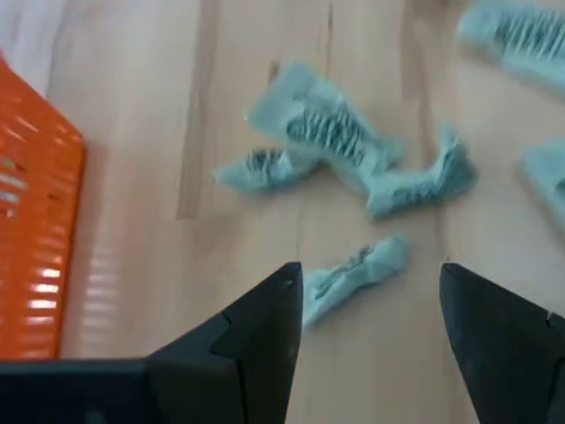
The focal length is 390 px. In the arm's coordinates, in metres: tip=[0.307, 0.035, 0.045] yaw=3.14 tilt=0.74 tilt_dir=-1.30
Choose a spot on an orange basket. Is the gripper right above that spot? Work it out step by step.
Orange basket: at (16, 141)
Going straight down, the gripper lands at: (392, 300)
Gap right in the picture ≈ -0.149 m
Gap up in the picture ≈ 0.065 m
Picture right, in the arm's axes = (cos(yaw), sin(yaw)) = (cos(3.14), sin(3.14)) = (-1.000, 0.002)
Picture up, in the arm's axes = (-sin(yaw), cos(yaw)) = (-0.002, -1.000)
Move = gap right × picture right + gap up × picture up = -0.149 × (-1.000, 0.002) + 0.065 × (-0.002, -1.000) = (0.149, -0.065) m
Target = tip + move = (0.307, 0.035) + (0.149, -0.065) = (0.456, -0.030) m
Distance to move = √(0.149² + (-0.065)²) = 0.163 m
Lined up (within 0.02 m)? 0.163 ≥ 0.02, so no
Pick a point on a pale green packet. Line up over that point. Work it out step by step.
Pale green packet: at (553, 46)
Going straight down, the gripper lands at: (392, 300)
Gap right in the picture ≈ 0.073 m
Gap up in the picture ≈ 0.098 m
Picture right, in the arm's axes = (cos(yaw), sin(yaw)) = (cos(3.14), sin(3.14)) = (-1.000, 0.002)
Picture up, in the arm's axes = (-sin(yaw), cos(yaw)) = (-0.002, -1.000)
Move = gap right × picture right + gap up × picture up = 0.073 × (-1.000, 0.002) + 0.098 × (-0.002, -1.000) = (-0.073, -0.098) m
Target = tip + move = (0.307, 0.035) + (-0.073, -0.098) = (0.234, -0.063) m
Distance to move = √((-0.073)² + (-0.098)²) = 0.122 m
Lined up before the move (within 0.02 m)? 0.122 ≥ 0.02, so no
